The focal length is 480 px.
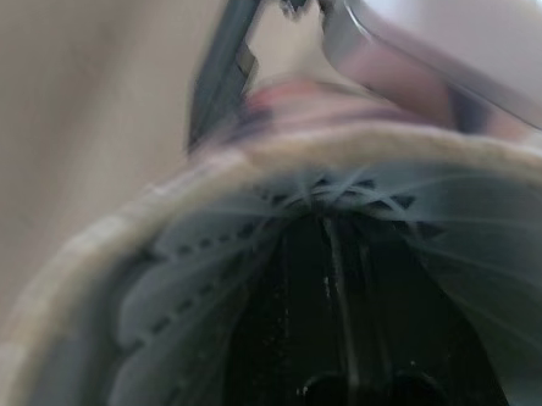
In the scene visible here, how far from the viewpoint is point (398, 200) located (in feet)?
0.27

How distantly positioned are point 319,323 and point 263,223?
1.06 inches

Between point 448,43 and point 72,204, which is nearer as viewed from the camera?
point 448,43

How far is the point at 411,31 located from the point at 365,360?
46 mm

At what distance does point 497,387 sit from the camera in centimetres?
5.7

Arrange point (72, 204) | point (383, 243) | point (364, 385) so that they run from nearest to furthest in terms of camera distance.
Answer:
point (364, 385) < point (383, 243) < point (72, 204)

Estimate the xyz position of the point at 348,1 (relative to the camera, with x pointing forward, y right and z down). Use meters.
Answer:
(0.071, 0.012, -0.031)

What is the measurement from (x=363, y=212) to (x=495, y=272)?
0.078ft

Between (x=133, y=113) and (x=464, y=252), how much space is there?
0.14m

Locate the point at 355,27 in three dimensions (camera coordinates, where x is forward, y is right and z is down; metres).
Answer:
(0.074, 0.013, -0.028)

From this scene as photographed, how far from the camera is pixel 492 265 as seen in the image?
3.02 inches

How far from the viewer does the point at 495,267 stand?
0.08 meters

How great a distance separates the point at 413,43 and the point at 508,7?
14 mm

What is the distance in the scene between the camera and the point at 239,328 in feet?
0.21

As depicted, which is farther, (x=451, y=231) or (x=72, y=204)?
(x=72, y=204)

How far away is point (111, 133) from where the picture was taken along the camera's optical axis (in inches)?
6.85

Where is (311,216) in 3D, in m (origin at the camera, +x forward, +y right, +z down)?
(0.083, 0.007, 0.002)

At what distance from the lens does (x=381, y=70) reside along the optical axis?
78 millimetres

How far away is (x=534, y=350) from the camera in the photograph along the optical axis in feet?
0.24

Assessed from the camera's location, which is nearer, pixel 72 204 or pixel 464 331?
pixel 464 331

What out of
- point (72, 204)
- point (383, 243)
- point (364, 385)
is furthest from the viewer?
point (72, 204)

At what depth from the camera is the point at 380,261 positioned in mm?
73

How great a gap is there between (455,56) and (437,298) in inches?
1.38
